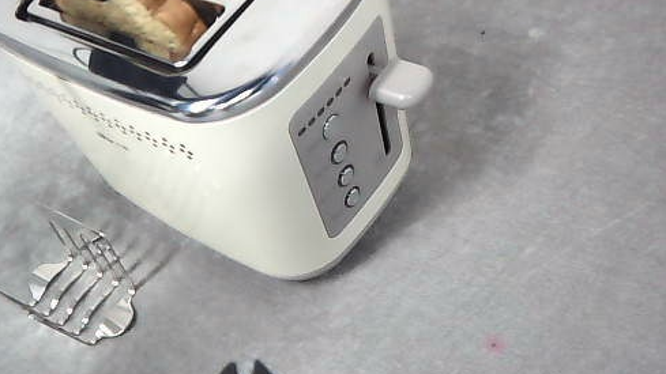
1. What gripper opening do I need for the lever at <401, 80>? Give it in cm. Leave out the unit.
2.7
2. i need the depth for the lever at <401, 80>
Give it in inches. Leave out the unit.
12.9
